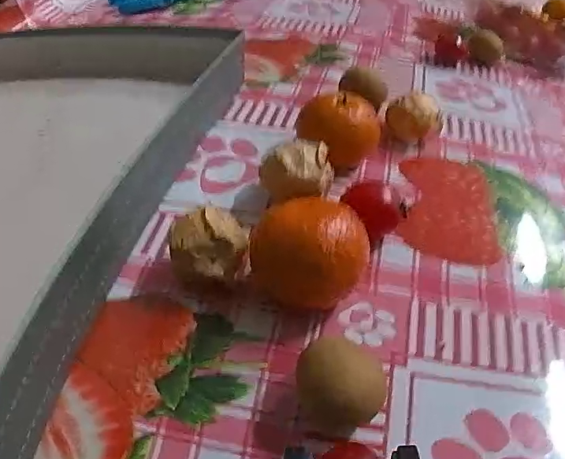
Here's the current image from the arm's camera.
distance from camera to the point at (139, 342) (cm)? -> 15.6 centimeters
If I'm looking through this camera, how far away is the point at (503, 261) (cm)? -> 18.6 centimeters
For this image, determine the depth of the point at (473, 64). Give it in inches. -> 13.2 inches
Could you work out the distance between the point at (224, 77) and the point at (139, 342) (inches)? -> 5.7 inches
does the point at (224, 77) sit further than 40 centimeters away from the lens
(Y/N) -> N
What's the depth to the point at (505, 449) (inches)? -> 5.0 inches
